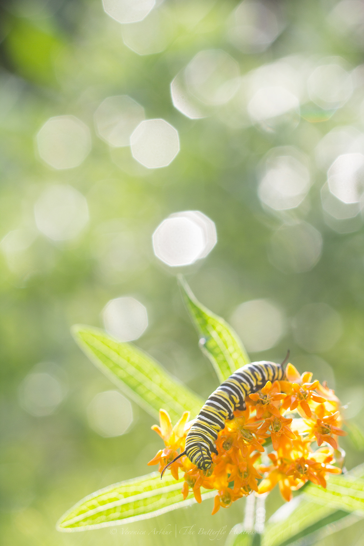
Looking through the camera, the narrow green leaf @ [128, 502] is about 14 cm away.
Between the narrow green leaf @ [128, 502] and the point at [193, 438], the distance is 4 cm.
In camera coordinates, the monarch caterpillar has a depth of 12 cm.
The z-distance from the camera to the point at [203, 460] is 12 cm.
